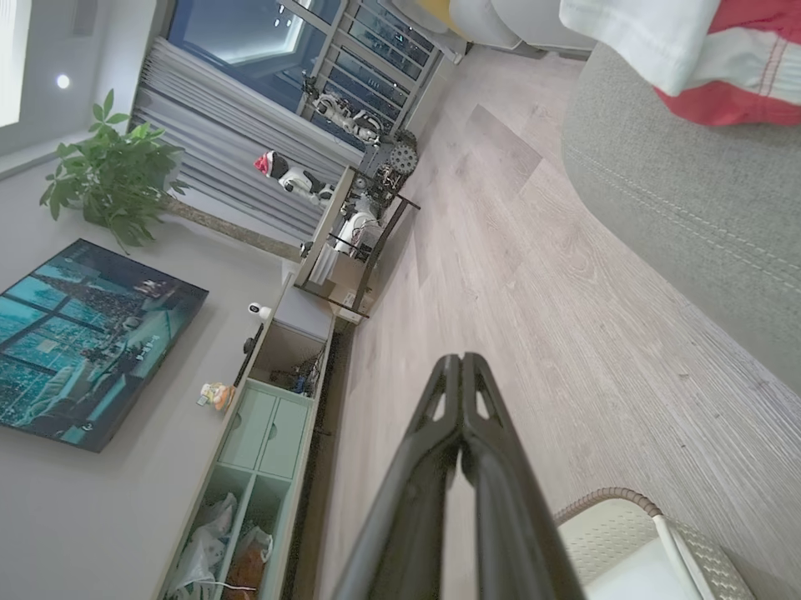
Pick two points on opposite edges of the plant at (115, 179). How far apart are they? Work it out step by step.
Physical span ≈ 78.2 cm
Endpoints: (71, 145), (160, 214)
Span in the image = sqrt((160 - 71)^2 + (214 - 145)^2) = 113 px
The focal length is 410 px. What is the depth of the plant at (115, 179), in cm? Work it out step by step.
Distance from the camera = focal length * physical span / span in the image = 410 * 78.2 / 113 = 283.7 cm
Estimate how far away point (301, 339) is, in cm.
232.6
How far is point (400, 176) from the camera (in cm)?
320.5
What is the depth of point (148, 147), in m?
2.919
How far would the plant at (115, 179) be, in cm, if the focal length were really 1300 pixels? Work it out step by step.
Distance from the camera = focal length * physical span / span in the image = 1300 * 78.2 / 113 = 899.6 cm
